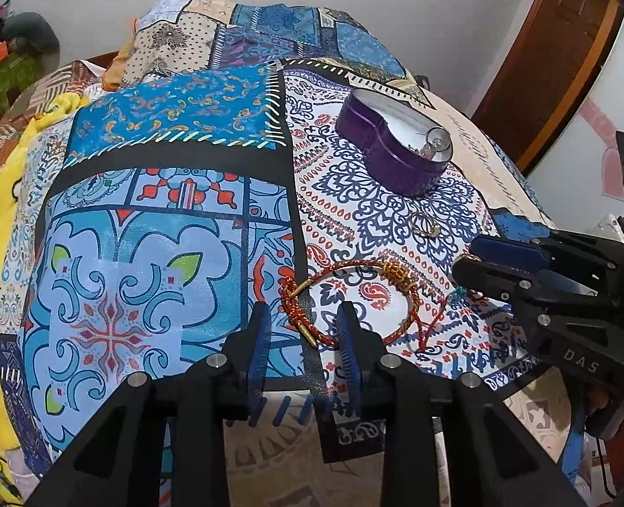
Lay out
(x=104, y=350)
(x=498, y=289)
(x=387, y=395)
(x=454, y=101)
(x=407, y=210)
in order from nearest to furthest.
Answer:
(x=387, y=395) < (x=104, y=350) < (x=498, y=289) < (x=407, y=210) < (x=454, y=101)

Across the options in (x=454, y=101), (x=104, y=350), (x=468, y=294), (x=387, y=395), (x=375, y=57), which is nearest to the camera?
(x=387, y=395)

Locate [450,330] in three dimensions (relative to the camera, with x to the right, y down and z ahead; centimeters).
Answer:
(7.4, 4.1, 12.6)

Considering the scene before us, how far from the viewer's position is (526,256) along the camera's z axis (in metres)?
0.13

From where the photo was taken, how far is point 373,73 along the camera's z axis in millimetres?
308

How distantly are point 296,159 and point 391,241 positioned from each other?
0.295 ft

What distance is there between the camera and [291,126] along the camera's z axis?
0.670ft

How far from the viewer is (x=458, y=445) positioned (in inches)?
1.85

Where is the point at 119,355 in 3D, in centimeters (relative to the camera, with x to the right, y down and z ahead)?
(-8.7, 4.8, 9.3)

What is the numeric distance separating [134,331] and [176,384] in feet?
0.16

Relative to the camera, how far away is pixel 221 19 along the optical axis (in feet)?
1.53

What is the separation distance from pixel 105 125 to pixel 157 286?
16.9cm

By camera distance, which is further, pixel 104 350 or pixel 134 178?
pixel 134 178

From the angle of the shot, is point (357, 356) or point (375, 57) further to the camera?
point (375, 57)

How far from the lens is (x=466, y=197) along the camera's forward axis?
0.20m

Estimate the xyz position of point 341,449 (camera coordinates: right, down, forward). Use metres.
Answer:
(0.013, 0.080, 0.088)

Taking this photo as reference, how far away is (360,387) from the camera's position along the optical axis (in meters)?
0.07

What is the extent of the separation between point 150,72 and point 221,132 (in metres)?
0.37

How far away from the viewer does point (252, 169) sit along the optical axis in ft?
0.52

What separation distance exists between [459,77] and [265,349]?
2307 mm

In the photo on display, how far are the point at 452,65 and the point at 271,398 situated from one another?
2.22m

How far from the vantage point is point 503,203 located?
226mm

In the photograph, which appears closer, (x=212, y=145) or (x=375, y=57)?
(x=212, y=145)
